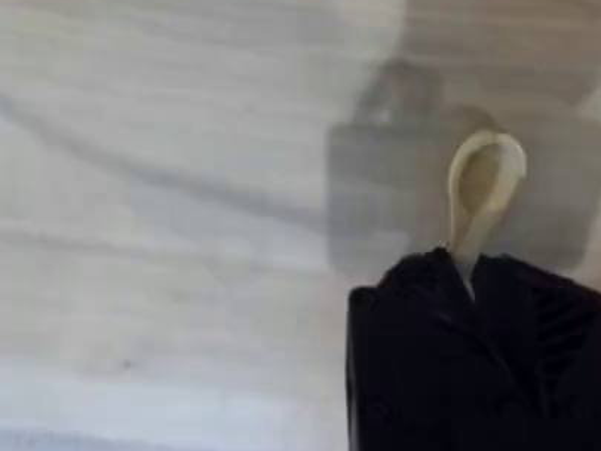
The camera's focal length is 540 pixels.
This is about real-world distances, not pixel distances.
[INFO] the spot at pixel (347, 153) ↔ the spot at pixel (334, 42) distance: 4.1 cm
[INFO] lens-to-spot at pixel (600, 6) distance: 16.3 cm
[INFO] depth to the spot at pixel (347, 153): 19.9 cm
